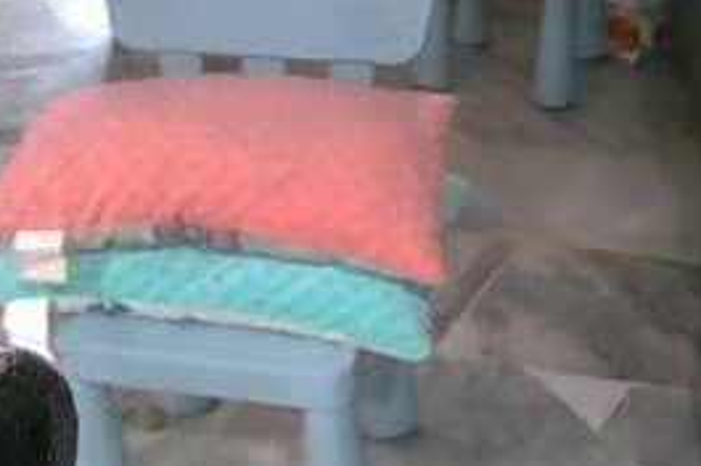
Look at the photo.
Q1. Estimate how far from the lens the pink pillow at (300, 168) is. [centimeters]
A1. 96.3 cm

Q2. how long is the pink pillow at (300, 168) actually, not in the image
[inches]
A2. 16.3 in

